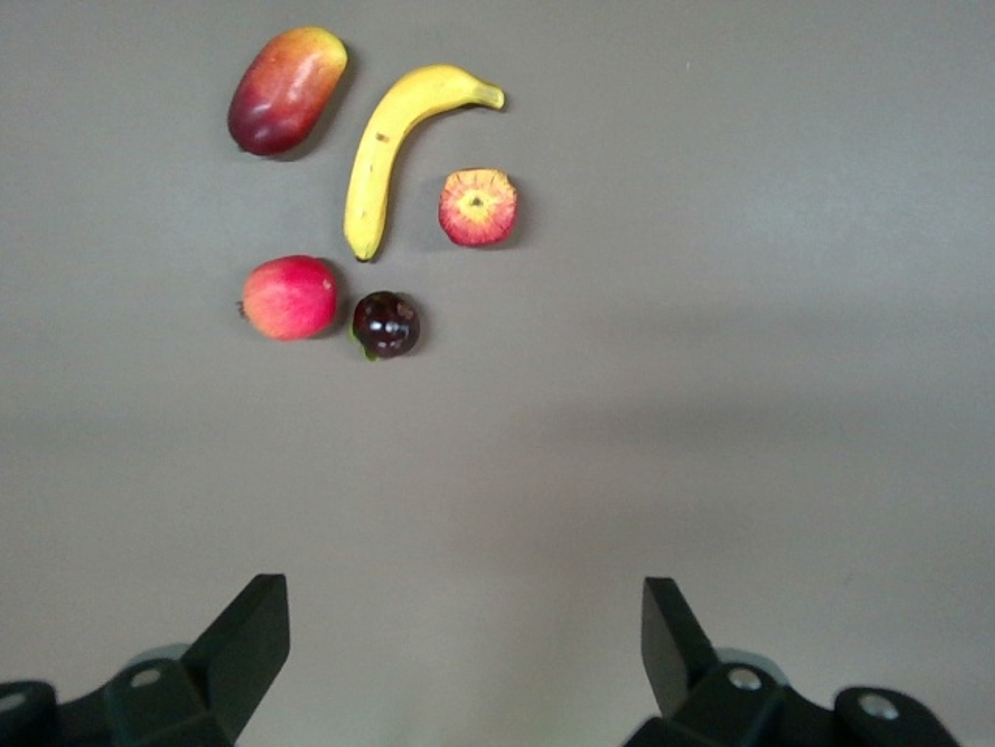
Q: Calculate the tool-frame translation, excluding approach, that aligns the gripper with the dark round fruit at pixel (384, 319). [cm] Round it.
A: 9cm left / 8cm up.
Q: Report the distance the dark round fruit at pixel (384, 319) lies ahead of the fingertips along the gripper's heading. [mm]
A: About 369mm.
